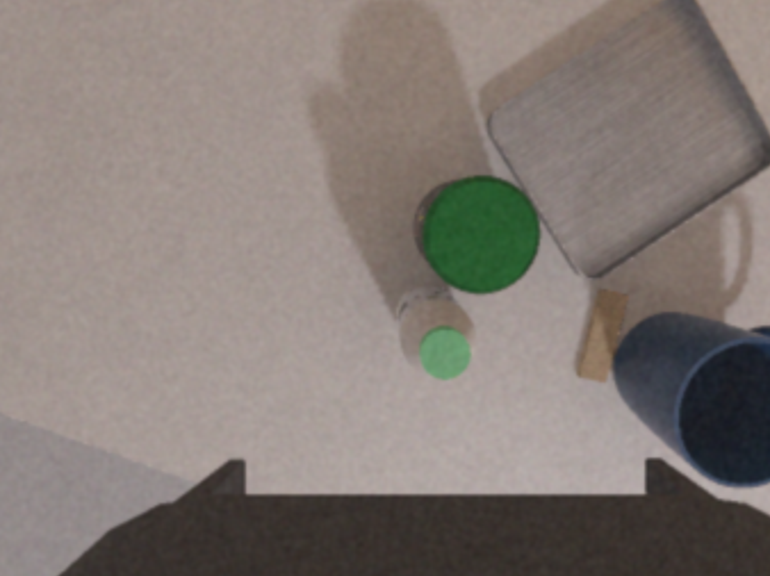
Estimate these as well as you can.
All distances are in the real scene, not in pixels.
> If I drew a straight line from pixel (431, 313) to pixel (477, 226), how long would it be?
approx. 6.1 cm
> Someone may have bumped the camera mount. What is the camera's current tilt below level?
approx. 82°
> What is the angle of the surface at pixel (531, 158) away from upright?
approx. 90°
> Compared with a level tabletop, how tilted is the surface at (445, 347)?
approx. 0°
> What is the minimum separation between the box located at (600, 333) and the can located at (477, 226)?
approx. 8.3 cm
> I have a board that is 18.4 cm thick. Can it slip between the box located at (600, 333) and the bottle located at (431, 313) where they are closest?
no
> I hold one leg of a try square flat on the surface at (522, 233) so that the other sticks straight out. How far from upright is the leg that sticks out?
approx. 1°
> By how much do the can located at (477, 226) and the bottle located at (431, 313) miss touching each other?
approx. 1.1 cm
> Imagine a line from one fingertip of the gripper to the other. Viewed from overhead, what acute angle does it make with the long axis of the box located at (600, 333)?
approx. 76°
